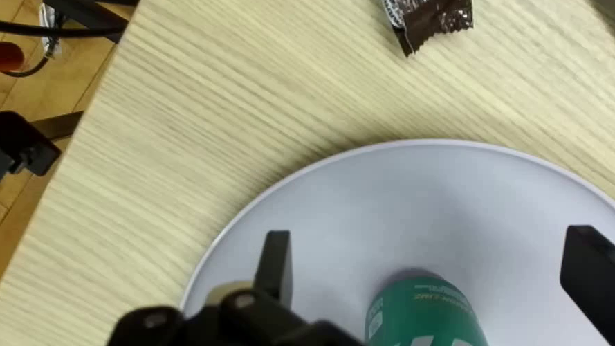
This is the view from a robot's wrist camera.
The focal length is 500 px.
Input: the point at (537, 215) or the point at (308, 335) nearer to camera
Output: The point at (308, 335)
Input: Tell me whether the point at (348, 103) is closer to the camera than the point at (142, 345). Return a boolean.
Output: False
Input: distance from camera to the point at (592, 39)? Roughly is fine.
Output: 22 cm
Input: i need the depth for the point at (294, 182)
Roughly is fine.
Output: 24 cm
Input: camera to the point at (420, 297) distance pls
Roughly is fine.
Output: 23 cm
